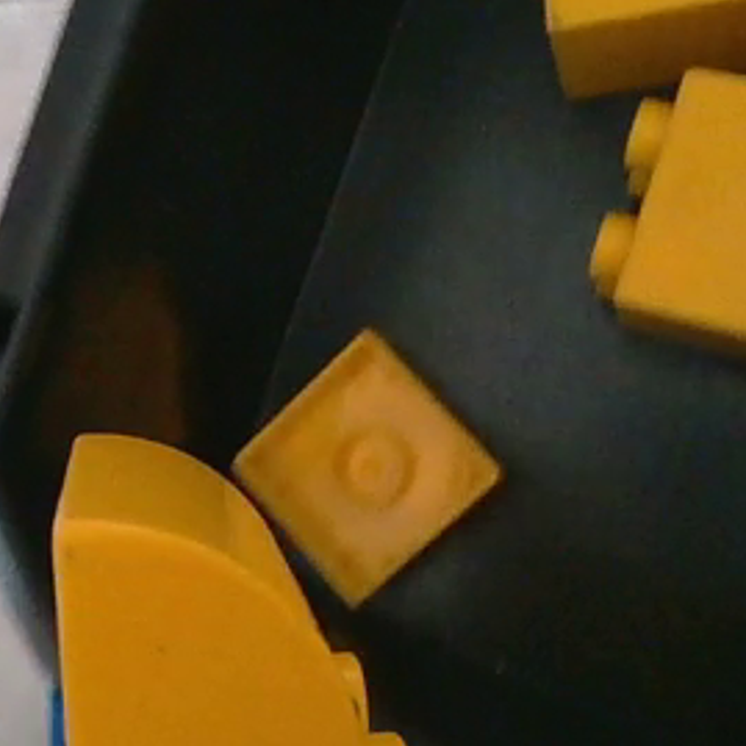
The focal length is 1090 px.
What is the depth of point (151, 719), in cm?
6.6
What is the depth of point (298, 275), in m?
0.189
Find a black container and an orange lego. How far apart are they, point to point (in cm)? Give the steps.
Black container: at (725, 642), depth: about 16.7 cm
Orange lego: at (367, 467), depth: about 17.6 cm
Difference across the image: about 6.0 cm
Depth difference = 17.6 - 16.7 = 0.9 cm
Distance = sqrt(difference across the image^2 + depth difference^2) = sqrt(6.0^2 + 0.9^2) = 6.1 cm
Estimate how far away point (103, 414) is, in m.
0.147
